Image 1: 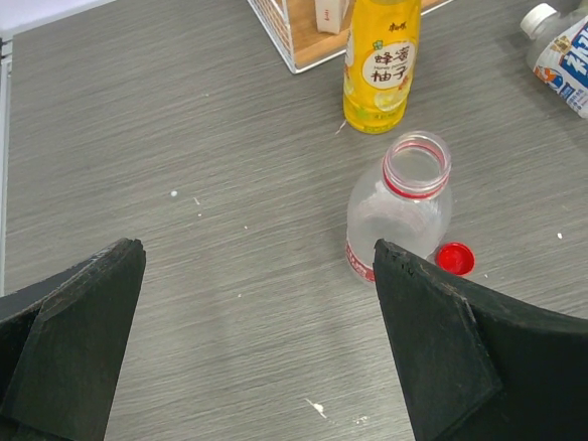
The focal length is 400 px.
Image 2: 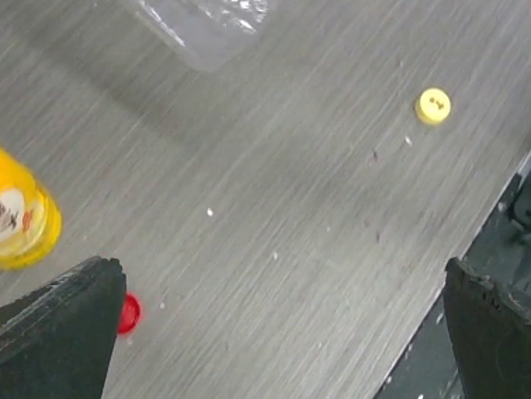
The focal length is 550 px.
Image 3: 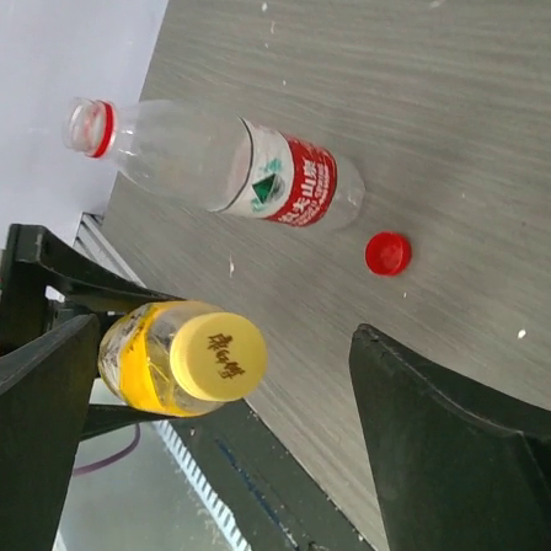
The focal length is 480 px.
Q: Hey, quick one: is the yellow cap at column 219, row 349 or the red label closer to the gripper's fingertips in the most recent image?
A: yellow cap
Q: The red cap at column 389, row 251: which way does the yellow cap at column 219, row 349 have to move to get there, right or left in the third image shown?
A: right
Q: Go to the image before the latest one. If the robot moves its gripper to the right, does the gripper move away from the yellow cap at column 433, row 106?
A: No.
